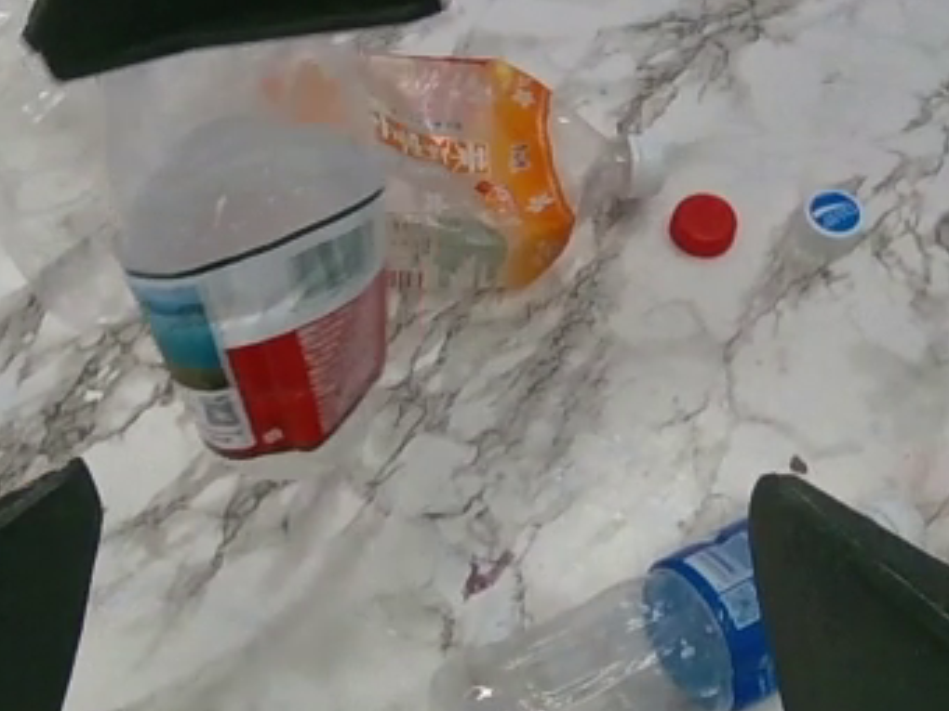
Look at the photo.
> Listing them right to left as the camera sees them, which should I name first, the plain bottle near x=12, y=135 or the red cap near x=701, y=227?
The red cap
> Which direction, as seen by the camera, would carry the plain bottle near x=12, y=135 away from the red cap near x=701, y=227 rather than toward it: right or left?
Left
